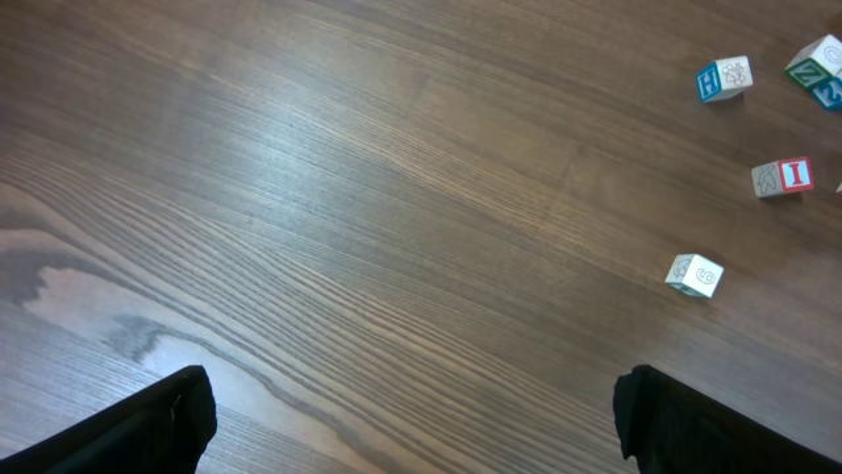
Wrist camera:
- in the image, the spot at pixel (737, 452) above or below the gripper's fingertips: below
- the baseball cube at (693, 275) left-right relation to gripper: right
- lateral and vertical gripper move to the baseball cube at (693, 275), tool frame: right by 24.6 centimeters, down by 12.7 centimeters
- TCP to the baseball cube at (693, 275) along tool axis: 25.9 centimeters
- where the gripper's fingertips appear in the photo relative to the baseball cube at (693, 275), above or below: below
